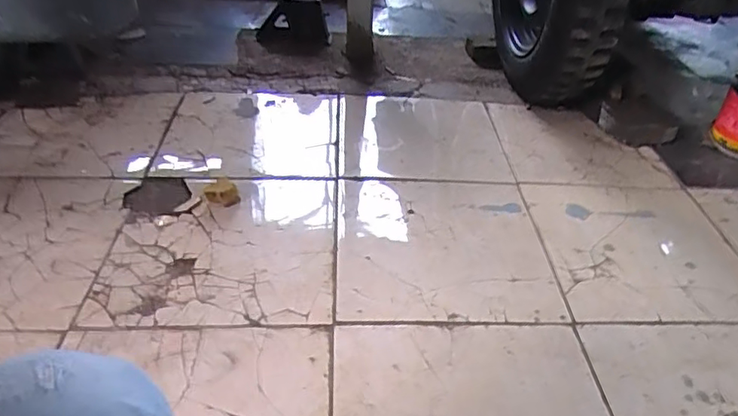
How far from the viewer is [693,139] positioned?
1.406 meters

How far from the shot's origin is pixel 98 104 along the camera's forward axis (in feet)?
4.502

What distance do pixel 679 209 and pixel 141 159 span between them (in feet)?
3.864

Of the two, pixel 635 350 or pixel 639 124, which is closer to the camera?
pixel 635 350

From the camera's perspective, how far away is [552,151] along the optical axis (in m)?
1.355

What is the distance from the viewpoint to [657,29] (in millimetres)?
1990

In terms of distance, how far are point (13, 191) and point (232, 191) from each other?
0.401 m

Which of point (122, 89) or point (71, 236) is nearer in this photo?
point (71, 236)

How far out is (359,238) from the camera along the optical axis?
3.479ft

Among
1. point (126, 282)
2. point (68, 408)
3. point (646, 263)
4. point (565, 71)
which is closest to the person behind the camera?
point (68, 408)

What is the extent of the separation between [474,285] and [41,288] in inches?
28.22

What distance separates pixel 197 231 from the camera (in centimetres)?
106.8

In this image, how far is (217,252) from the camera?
1.022 meters

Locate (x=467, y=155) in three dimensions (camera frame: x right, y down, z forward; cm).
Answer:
(23.7, -12.6, 133.5)

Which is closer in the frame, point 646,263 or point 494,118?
point 646,263

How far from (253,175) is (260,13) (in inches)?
29.00

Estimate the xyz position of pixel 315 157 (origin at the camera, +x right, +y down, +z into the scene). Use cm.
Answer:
(-12.4, -11.8, 129.7)

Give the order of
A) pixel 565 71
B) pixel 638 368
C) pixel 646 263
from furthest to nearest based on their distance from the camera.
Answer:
1. pixel 565 71
2. pixel 646 263
3. pixel 638 368

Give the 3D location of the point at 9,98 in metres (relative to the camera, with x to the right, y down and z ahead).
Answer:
(-0.851, -0.260, 1.363)

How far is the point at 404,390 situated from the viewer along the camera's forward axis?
81.9cm

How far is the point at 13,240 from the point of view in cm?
99.6

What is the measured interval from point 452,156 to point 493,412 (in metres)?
0.687

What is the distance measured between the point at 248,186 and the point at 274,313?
372mm
